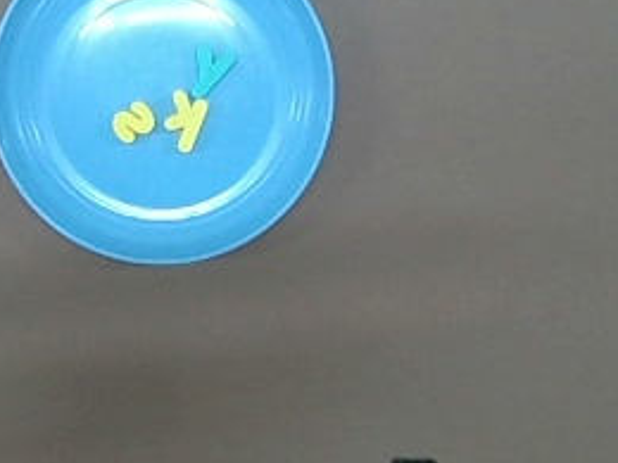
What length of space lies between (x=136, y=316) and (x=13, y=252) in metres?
0.084

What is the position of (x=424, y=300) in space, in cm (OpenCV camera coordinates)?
(6.8, 4.0, 58.6)

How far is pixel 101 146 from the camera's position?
52.9cm

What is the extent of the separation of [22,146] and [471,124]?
0.878 ft

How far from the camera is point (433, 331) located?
591mm

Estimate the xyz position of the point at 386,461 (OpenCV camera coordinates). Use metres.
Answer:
(0.045, 0.141, 0.602)

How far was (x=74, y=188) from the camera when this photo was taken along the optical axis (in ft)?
1.731

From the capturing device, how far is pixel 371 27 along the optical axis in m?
0.550

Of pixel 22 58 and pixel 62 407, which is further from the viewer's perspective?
pixel 62 407

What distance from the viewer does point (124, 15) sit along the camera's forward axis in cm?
51.9

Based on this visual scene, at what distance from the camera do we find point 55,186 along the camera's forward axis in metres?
0.523

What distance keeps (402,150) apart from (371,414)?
0.165 metres

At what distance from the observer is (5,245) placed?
1.775 ft

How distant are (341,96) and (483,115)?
8.7 cm

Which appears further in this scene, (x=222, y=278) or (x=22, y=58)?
(x=222, y=278)

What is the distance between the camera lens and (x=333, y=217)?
0.568 metres

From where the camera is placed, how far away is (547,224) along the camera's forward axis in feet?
1.931

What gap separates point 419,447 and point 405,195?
0.520ft

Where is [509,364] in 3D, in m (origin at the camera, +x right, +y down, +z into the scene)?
(0.121, 0.080, 0.602)

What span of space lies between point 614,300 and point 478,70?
167 millimetres
